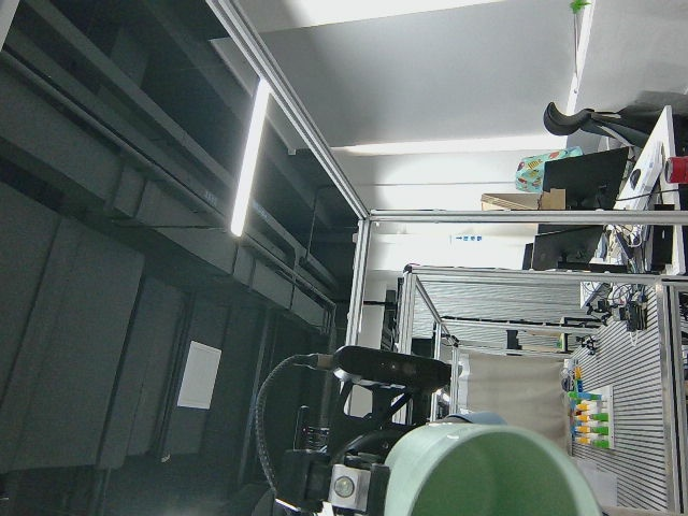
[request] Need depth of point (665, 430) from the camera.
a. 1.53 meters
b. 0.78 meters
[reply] a
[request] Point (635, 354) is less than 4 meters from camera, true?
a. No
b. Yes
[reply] b
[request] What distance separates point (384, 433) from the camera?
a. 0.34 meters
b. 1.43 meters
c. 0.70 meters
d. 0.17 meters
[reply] a
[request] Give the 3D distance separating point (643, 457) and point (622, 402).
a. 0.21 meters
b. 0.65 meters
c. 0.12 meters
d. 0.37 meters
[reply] d
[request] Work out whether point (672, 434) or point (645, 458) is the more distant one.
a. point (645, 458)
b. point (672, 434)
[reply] a
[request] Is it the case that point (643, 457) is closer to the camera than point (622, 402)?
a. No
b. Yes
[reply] b
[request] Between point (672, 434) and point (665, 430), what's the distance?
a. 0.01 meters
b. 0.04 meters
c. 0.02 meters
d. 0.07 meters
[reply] c
